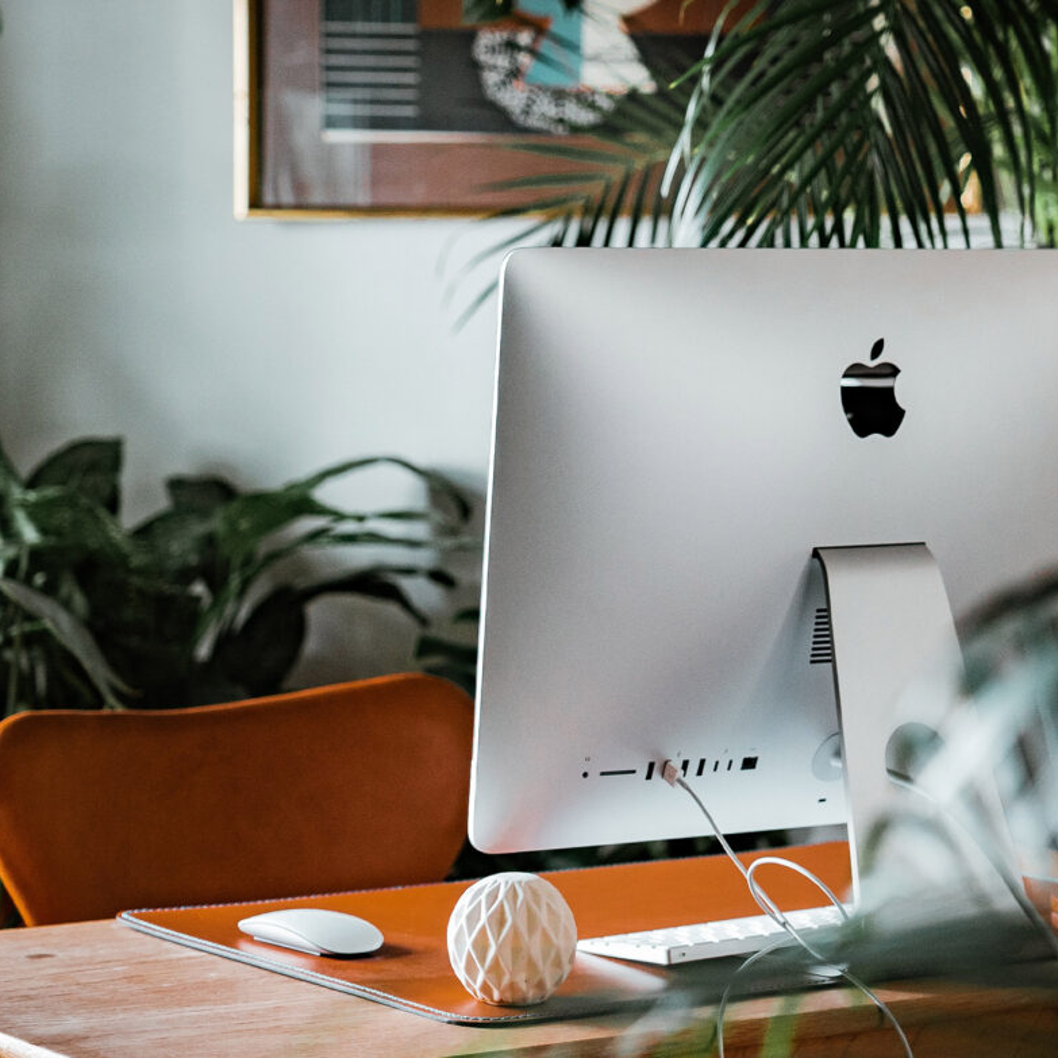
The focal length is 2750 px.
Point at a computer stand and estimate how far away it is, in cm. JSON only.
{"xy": [881, 665], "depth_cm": 192.7}
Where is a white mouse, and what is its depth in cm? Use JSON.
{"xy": [315, 931], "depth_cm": 198.0}
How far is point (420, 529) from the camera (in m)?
3.631
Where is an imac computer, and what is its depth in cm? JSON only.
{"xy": [761, 483], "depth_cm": 189.1}
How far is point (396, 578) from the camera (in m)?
3.624
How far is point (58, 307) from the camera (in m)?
3.556
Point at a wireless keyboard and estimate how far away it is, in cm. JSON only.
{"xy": [708, 938], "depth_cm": 196.2}
